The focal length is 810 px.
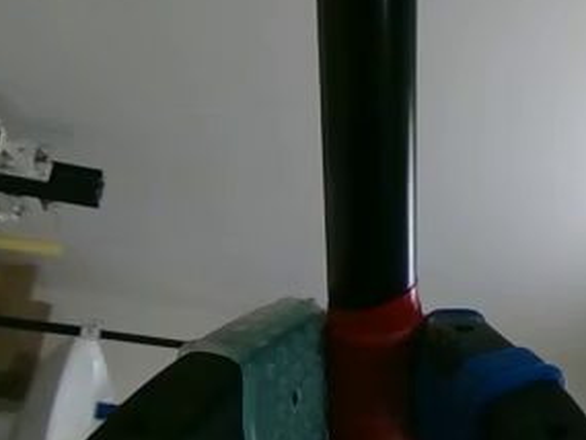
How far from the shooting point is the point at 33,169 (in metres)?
1.723

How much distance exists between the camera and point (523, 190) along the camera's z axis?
1821 millimetres

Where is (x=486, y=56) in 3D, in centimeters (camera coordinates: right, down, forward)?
(35.8, -30.4, 149.4)

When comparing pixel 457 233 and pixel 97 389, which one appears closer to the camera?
pixel 457 233

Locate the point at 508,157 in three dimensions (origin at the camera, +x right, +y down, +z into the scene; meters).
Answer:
(0.469, -0.139, 1.733)

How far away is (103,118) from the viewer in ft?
6.029

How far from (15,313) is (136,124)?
0.818 metres

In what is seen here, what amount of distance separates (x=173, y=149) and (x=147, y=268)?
608mm

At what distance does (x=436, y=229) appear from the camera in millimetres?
2016

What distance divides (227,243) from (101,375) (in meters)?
0.524

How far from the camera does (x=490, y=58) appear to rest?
1.498 meters

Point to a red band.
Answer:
[373,377]

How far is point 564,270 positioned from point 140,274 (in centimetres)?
121.2

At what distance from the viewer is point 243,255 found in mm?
2265

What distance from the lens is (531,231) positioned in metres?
1.959

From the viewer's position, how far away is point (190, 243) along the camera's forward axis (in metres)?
2.249

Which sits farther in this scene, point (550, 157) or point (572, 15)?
point (550, 157)

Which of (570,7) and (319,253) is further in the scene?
(319,253)
